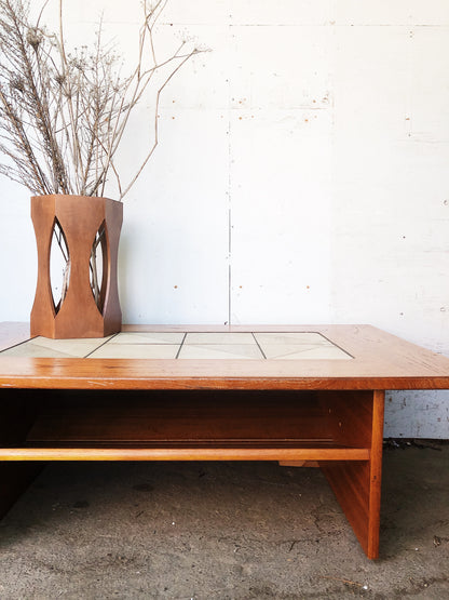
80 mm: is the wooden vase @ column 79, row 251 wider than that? Yep
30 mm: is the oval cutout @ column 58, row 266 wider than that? Yep
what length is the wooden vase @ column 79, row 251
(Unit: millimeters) 338 mm
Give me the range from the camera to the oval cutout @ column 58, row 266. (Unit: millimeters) 1913 mm
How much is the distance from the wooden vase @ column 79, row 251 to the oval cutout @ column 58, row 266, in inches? 16.1 in
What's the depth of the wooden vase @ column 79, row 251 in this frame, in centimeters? 153.2 cm
